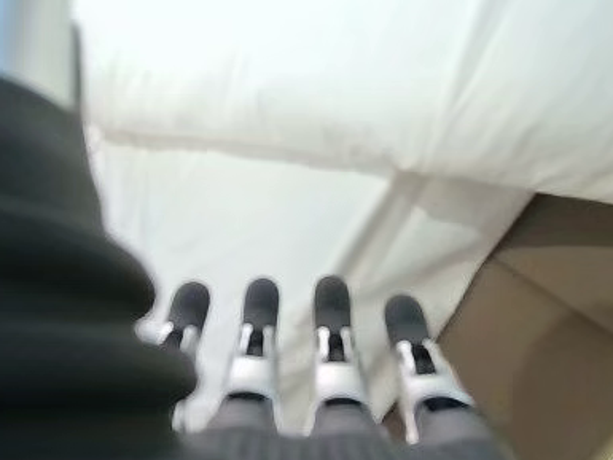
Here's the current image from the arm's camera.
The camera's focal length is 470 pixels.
Prompt: Which of pixel column 424, row 62 or pixel column 338, row 5 is the shorter distance from the camera?
Response: pixel column 424, row 62

Prompt: Find the depth of pixel column 324, row 301.
Response: 176 millimetres

Prompt: Quick one: pixel column 440, row 18 or pixel column 282, row 204, which is farther out from the camera?
Response: pixel column 282, row 204

Prompt: How far does the camera sit from pixel column 577, row 89?
Response: 347 millimetres

Prompt: Can you tell how far pixel column 457, row 145 is from the camera?
Response: 380 millimetres

Prompt: Give me the direct distance from pixel column 424, row 62 to pixel column 324, row 301.
Response: 279 millimetres

Prompt: Please give distance of pixel column 338, row 5 from pixel column 577, row 89.
Response: 222 millimetres

